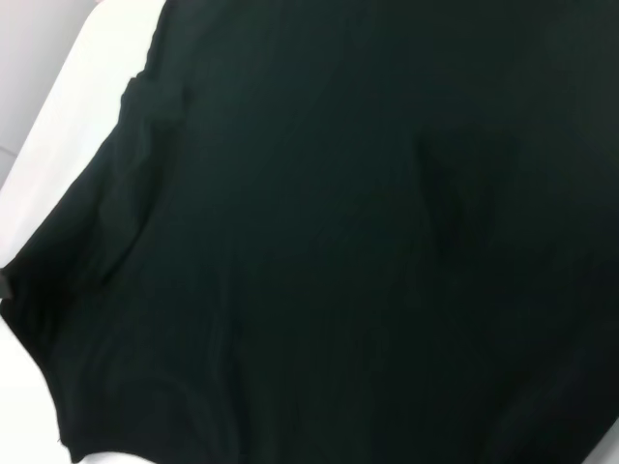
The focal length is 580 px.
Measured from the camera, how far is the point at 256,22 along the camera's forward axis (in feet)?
1.501

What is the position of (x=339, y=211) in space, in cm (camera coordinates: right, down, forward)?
(1.3, -1.3, 31.9)

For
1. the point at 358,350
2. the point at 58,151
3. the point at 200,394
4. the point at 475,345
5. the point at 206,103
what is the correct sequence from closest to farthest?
the point at 475,345 < the point at 358,350 < the point at 200,394 < the point at 206,103 < the point at 58,151

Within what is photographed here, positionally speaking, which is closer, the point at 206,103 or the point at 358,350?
the point at 358,350

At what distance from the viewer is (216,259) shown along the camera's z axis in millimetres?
377

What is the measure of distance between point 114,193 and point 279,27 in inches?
7.61

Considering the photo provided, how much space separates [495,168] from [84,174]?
0.385 meters

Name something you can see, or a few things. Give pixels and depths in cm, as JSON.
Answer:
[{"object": "wrinkled black shirt", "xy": [338, 243], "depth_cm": 31.1}]

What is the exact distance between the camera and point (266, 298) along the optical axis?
332 millimetres

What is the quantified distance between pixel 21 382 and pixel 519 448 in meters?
0.420

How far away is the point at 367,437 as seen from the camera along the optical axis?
259mm

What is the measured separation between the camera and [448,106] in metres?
0.296

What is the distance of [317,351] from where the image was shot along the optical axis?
11.56 inches

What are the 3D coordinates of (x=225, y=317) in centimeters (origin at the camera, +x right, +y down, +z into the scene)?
(-5.4, 5.0, 35.1)

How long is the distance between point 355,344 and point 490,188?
0.096m

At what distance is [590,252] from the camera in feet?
0.743

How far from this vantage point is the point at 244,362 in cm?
32.6

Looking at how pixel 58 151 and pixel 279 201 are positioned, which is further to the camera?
pixel 58 151
